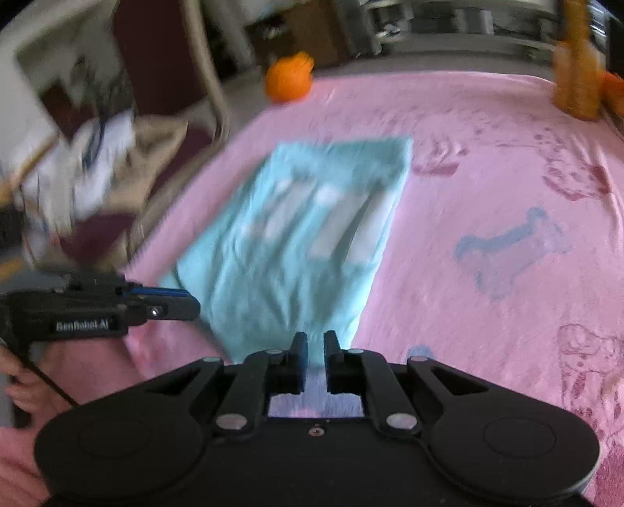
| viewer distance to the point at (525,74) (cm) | 110.6 |
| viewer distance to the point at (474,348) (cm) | 15.3 |
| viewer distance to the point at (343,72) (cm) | 168.8 |
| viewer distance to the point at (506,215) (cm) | 19.9 |
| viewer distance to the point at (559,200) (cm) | 18.9 |
